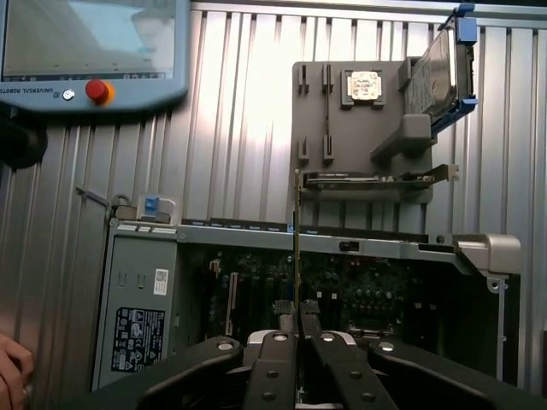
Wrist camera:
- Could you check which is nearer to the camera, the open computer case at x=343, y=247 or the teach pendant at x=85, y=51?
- The closer one is the open computer case.
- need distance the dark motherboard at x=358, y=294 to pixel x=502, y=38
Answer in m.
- Approximately 0.459 m.
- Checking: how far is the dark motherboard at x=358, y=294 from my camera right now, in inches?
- Around 18.5 in.
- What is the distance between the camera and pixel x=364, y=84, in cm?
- Estimated at 49.9 cm.
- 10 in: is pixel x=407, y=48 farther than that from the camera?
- Yes
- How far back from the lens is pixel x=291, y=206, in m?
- About 0.505 m.
